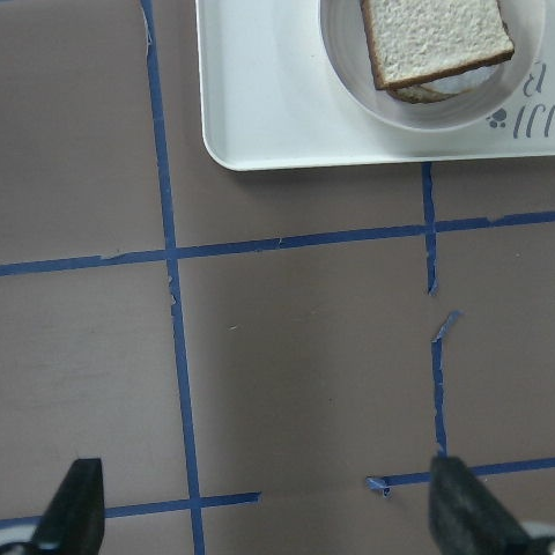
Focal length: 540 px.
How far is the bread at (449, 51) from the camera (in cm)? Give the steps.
Physical size ≈ 11.3 cm
Edges: (369, 51), (513, 51)
Apparent size = 513 - 369 = 144 px
Distance = focal length × physical size / apparent size = 540 × 11.3 / 144 = 42.4 cm
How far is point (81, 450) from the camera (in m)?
0.500
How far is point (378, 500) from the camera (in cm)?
51.4
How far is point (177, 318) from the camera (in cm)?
49.4
